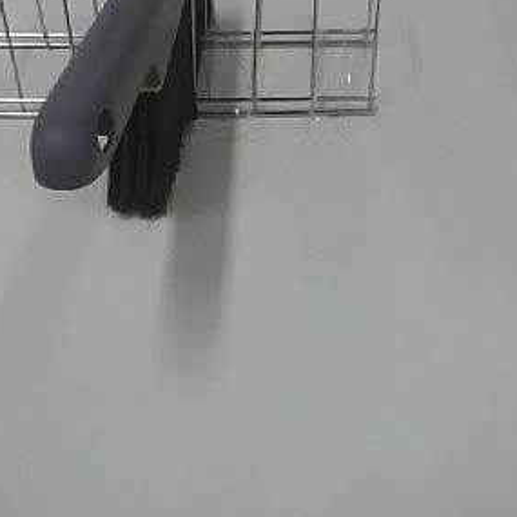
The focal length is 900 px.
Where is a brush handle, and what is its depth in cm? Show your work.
Location: (122, 57)
Endpoints: (72, 60), (135, 99)
Size in pixels = sqrt((135 - 72)^2 + (99 - 60)^2) = 74 px
Actual size: about 3.0 cm
Distance = focal length * actual size / size in pixels = 900 * 3.0 / 74 = 36.5 cm
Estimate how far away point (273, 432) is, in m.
0.42
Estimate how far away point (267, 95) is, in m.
0.59
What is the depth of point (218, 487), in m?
0.41
